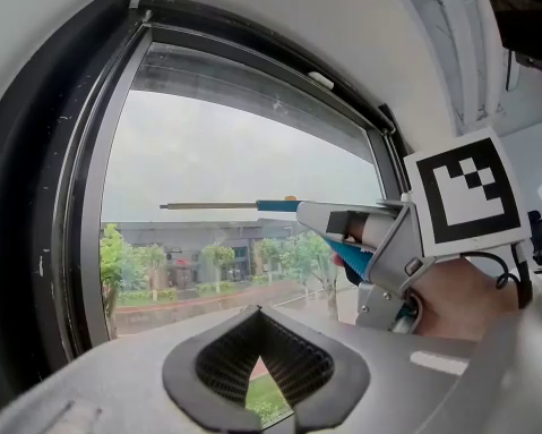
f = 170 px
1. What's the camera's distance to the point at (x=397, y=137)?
Around 0.563 metres
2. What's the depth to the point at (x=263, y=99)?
Around 0.359 metres
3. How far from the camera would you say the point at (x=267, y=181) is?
Around 0.337 metres
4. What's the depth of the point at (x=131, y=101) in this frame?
Around 0.204 metres
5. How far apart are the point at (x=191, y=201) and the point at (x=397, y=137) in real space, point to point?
Around 0.751 metres
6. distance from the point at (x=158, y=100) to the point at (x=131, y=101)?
Around 0.048 metres
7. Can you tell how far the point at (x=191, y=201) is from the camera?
Around 0.253 metres
